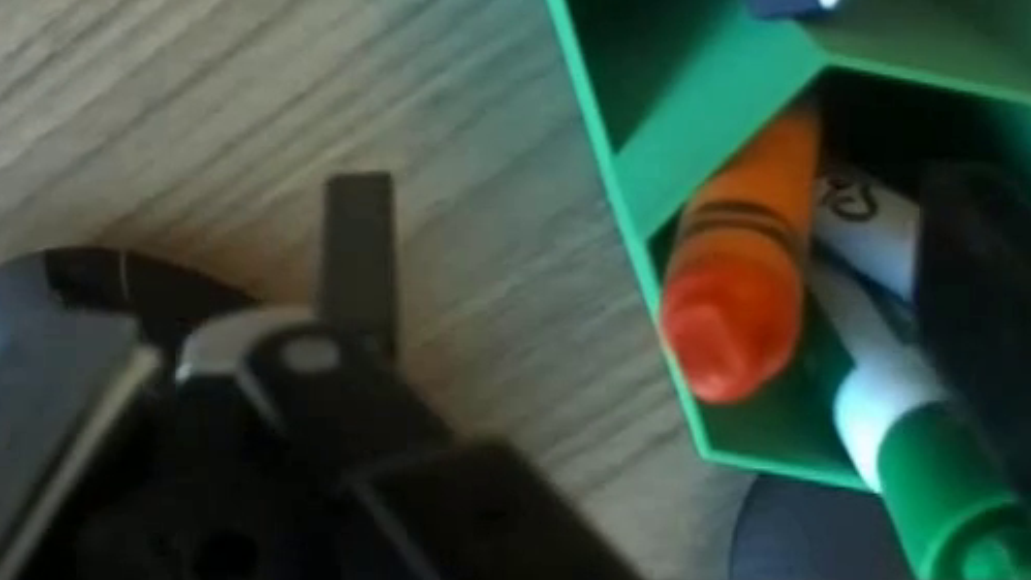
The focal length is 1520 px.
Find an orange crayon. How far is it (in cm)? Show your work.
Location: (742, 240)
Endpoints: (676, 240), (805, 253)
Size in pixels = sqrt((805 - 676)^2 + (253 - 240)^2) = 130 px
Physical size: about 1.3 cm
Distance from the camera = focal length * physical size / size in pixels = 1520 * 1.3 / 130 = 15.2 cm
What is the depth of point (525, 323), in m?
0.268
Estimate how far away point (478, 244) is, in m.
0.265
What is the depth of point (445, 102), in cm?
25.7
